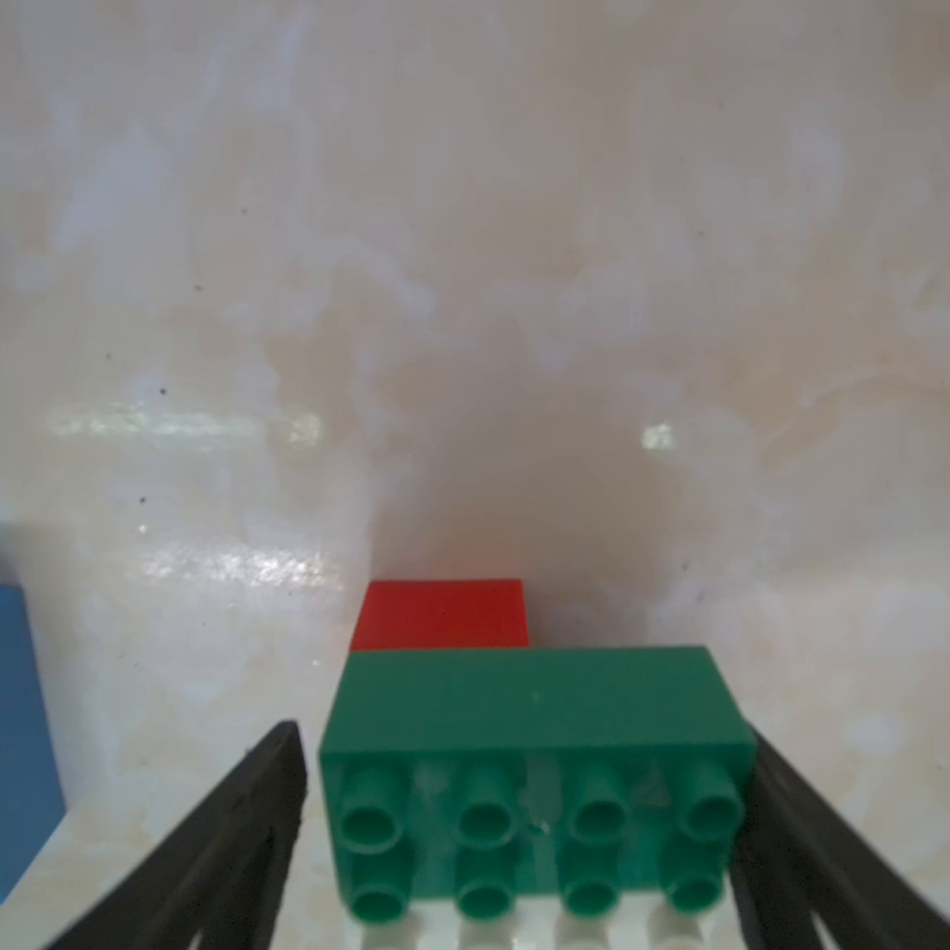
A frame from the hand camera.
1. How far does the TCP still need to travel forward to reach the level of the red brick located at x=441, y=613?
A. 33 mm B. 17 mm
B
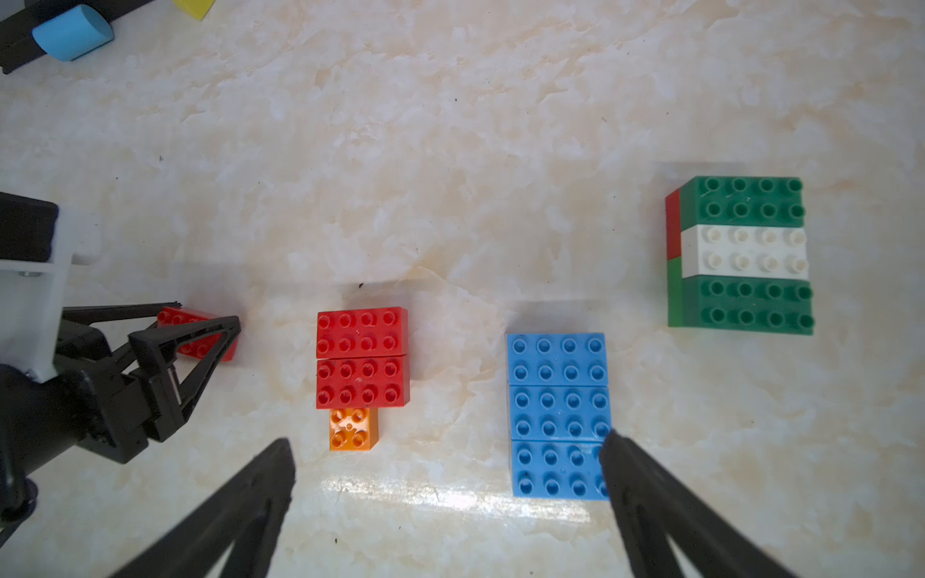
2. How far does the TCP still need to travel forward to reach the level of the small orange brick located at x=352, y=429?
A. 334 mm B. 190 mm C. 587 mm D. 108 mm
D
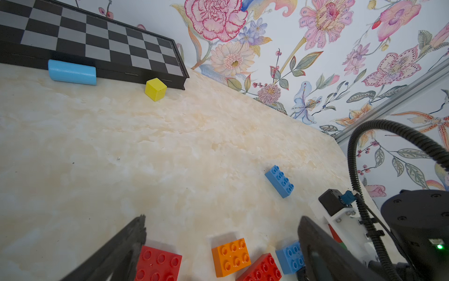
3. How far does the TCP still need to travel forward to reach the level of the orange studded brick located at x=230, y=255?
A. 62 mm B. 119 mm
A
